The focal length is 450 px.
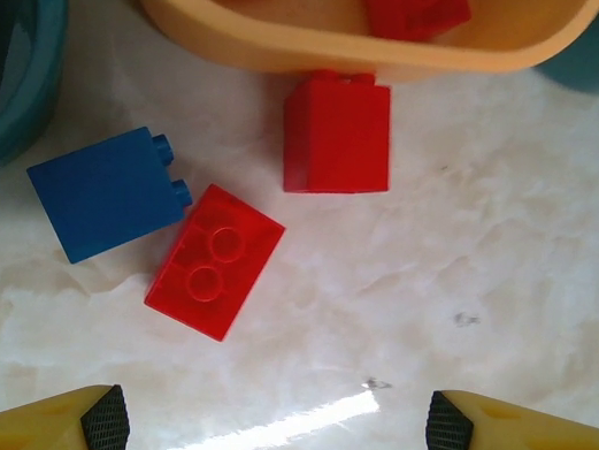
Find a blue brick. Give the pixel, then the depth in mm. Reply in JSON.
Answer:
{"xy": [104, 193], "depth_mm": 138}

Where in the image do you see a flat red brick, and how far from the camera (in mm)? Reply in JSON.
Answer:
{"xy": [215, 260], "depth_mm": 160}

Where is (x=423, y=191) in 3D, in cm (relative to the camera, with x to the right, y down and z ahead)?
(5.6, -1.5, 21.0)

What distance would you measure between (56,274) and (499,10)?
0.197 metres

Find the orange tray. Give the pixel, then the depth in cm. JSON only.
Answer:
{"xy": [466, 52], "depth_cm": 13.6}

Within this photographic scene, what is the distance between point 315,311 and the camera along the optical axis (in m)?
0.196

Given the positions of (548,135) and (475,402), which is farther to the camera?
(548,135)

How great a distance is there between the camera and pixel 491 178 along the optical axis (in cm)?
22.2

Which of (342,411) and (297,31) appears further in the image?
(342,411)

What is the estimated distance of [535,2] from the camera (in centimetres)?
16.8

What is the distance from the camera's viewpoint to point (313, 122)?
15.9 cm

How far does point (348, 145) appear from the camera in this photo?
0.164 m

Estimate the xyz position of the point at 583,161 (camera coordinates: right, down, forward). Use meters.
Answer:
(0.145, -0.032, 0.239)

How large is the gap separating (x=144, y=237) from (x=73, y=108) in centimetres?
5.4

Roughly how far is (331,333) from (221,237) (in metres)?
0.072

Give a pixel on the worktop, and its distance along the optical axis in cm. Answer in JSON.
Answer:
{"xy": [489, 253], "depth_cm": 22.4}

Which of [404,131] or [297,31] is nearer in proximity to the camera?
[297,31]

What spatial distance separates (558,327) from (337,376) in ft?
0.410

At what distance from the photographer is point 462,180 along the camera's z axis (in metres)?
0.217

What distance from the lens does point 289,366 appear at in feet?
0.635

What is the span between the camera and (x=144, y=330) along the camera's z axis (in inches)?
6.83
